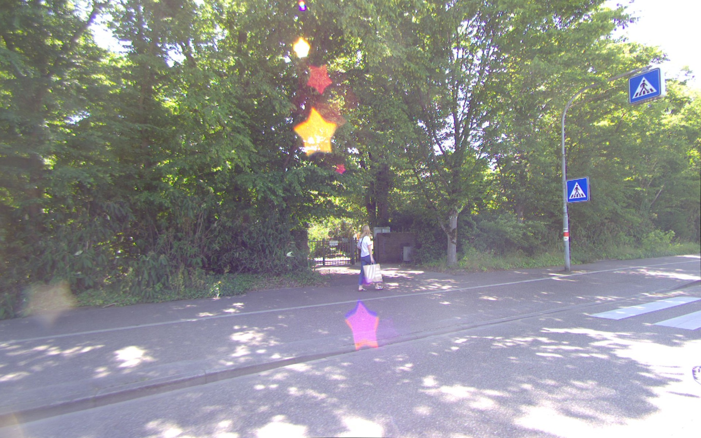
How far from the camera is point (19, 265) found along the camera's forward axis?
781 cm

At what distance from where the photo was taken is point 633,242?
1939 centimetres

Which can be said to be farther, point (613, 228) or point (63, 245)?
point (613, 228)

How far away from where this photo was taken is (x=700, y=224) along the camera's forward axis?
25.3 m

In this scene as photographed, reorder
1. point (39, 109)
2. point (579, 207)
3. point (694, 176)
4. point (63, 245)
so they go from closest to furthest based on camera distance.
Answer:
point (63, 245), point (39, 109), point (579, 207), point (694, 176)

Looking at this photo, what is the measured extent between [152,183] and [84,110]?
2.47m

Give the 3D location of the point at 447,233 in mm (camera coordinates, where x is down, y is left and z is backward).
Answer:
(411, -3589, -13653)

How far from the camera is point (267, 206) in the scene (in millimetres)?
10196

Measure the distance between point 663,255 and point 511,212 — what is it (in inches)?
315

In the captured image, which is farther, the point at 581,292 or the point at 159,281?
the point at 581,292

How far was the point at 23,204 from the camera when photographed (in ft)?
25.8

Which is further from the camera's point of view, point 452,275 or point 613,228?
point 613,228

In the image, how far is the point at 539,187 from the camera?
16.0m

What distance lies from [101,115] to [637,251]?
23.0m

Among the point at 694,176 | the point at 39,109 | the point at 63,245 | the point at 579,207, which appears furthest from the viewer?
the point at 694,176

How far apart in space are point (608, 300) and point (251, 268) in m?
9.00

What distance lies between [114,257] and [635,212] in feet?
84.8

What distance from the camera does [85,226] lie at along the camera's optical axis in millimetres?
7881

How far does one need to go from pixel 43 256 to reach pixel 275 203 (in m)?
5.20

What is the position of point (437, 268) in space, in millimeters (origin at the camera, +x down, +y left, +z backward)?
(1629, -3042, -12994)

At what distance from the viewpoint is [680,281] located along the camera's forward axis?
10561 mm

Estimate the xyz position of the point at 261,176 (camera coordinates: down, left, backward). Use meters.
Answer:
(-1.10, 2.33, -9.21)

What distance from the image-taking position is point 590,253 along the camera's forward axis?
15609 mm
